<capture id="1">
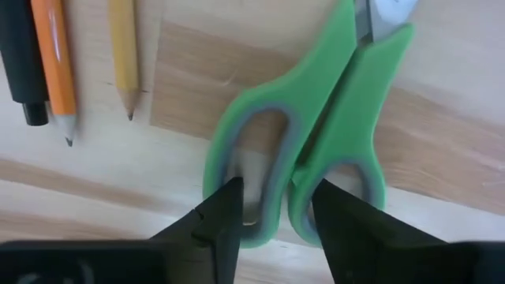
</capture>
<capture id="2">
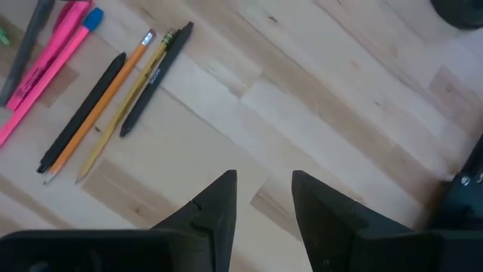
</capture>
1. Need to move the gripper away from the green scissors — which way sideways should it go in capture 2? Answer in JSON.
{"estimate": "right"}
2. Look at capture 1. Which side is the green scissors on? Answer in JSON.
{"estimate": "right"}
